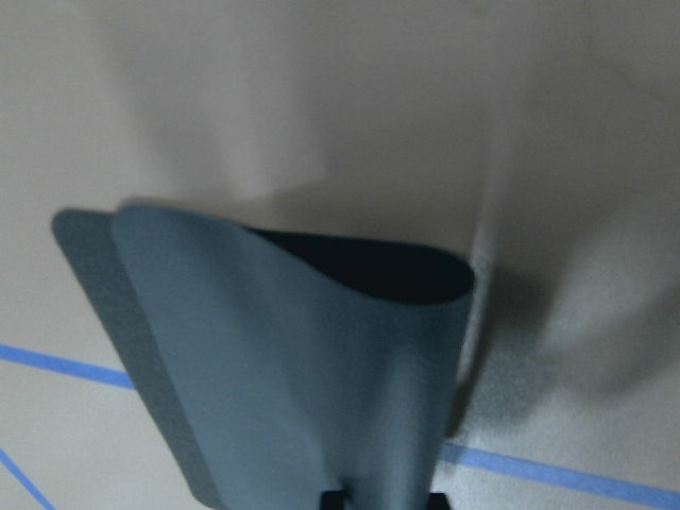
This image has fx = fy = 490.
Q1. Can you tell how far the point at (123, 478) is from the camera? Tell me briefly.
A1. The depth of the point at (123, 478) is 23.4 centimetres.

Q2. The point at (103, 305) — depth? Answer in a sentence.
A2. The range from the camera to the point at (103, 305) is 14.9 centimetres.

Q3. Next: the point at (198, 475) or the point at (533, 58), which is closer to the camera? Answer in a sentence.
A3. Of the point at (198, 475) and the point at (533, 58), the lower depth value goes to the point at (533, 58).

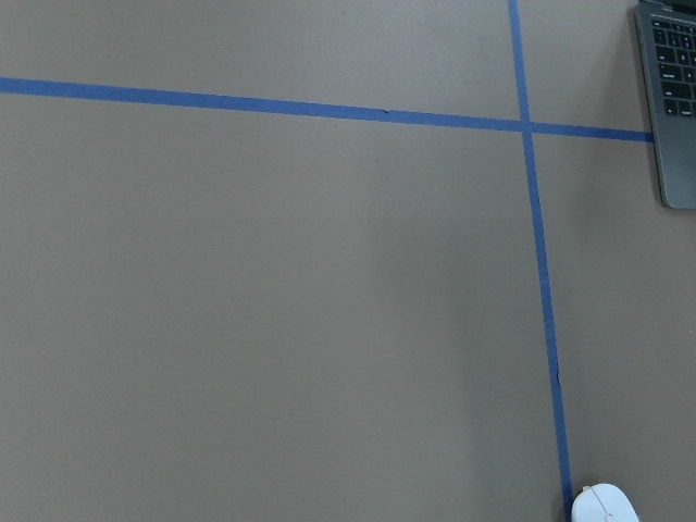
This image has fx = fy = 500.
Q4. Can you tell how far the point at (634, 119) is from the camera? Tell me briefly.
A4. The depth of the point at (634, 119) is 48.7 centimetres.

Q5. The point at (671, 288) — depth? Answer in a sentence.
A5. The range from the camera to the point at (671, 288) is 47.5 centimetres.

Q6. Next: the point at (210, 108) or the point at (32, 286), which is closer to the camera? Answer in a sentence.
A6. Of the point at (210, 108) and the point at (32, 286), the lower depth value goes to the point at (32, 286).

